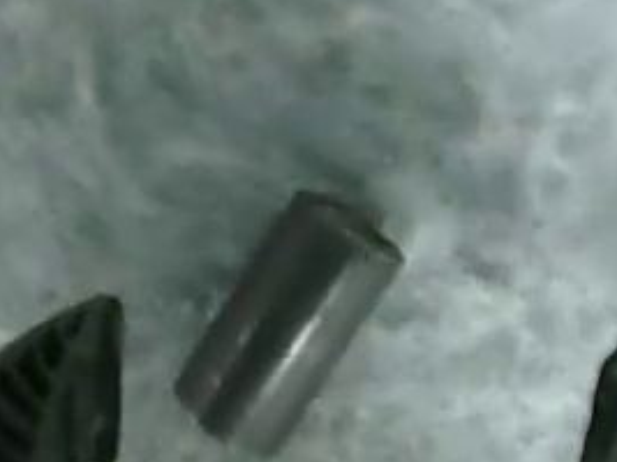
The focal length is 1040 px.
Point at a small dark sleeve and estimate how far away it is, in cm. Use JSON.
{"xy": [287, 317], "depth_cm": 14.5}
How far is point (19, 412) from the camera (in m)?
0.11
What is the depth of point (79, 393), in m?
0.11
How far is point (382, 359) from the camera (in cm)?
15.5
